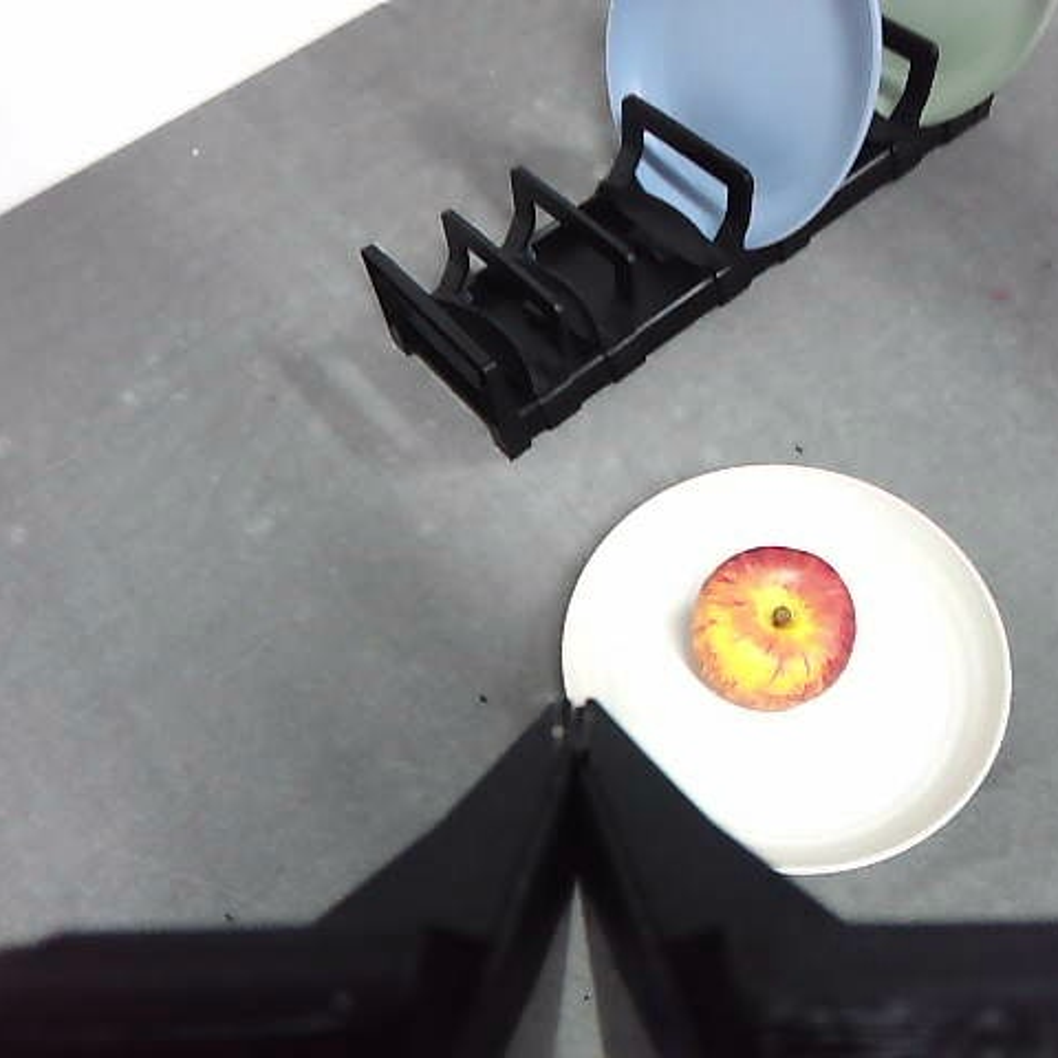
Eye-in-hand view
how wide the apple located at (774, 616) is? Close to 7.4cm.
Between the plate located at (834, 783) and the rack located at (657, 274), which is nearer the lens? That's the plate.
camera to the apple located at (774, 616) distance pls The apple located at (774, 616) sits about 45.2cm away.
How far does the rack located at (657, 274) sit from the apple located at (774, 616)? They're about 24.7cm apart.
